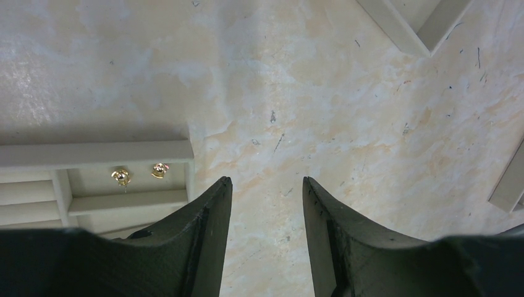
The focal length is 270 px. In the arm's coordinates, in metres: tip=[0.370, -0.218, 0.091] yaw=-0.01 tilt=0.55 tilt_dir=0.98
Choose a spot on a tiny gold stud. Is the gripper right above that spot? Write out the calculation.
Tiny gold stud: at (120, 174)
Going straight down, the gripper lands at: (236, 135)
Error right in the image ~ -0.087 m
Error up in the image ~ -0.017 m
Image right, in the arm's axes = (cos(yaw), sin(yaw)) = (cos(-0.01), sin(-0.01)) = (1.000, -0.010)
Image up, in the arm's axes = (-sin(yaw), cos(yaw)) = (0.010, 1.000)
Move = error right * image right + error up * image up = -0.087 * (1.000, -0.010) + (-0.017) * (0.010, 1.000) = (-0.087, -0.016) m
New position = tip + move = (0.370, -0.218) + (-0.087, -0.016) = (0.283, -0.234) m
Distance to move = sqrt((-0.087)**2 + (-0.016)**2) = 0.088 m
Lined up (within 0.02 m)? 0.088 >= 0.02, so no
